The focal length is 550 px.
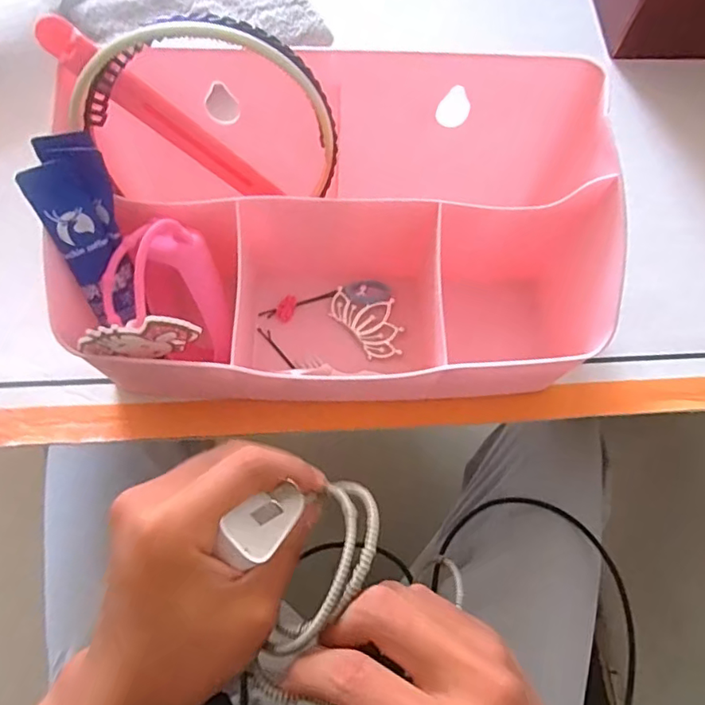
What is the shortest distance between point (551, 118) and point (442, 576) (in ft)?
1.28

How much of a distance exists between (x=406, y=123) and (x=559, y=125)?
8.1 cm

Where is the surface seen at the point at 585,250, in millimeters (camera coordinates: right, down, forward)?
(120, -53, 283)

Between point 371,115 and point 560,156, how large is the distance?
107 mm

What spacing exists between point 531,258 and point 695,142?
195mm

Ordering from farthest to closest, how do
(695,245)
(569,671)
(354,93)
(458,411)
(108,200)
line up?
(569,671), (695,245), (458,411), (354,93), (108,200)

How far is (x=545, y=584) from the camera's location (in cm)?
48.2

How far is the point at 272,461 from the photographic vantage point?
22.1cm

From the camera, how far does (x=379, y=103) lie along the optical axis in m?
0.29

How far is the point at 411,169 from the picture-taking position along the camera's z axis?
1.075ft

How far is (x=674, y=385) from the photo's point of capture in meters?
0.32

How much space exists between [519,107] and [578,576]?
1.317 feet

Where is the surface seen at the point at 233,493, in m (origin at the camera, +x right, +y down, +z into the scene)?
(-0.046, 0.054, 0.210)

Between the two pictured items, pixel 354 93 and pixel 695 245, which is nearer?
pixel 354 93

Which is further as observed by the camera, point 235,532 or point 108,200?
point 108,200

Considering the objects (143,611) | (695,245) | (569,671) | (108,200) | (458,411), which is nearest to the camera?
(143,611)

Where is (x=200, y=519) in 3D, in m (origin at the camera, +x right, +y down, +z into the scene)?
(-0.056, 0.061, 0.203)

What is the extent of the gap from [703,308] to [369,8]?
0.33 metres

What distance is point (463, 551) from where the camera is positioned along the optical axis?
1.697 ft

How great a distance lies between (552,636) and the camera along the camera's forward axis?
46.1 centimetres

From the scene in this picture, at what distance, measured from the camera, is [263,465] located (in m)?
0.22

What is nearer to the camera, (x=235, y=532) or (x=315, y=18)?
(x=235, y=532)

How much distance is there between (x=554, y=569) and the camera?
0.49 metres
